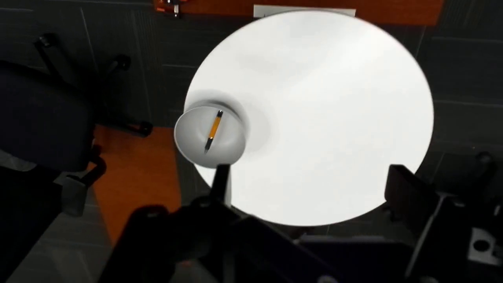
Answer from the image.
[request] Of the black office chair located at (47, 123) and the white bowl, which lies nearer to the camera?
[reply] The white bowl.
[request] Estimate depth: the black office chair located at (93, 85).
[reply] 57.4 inches.
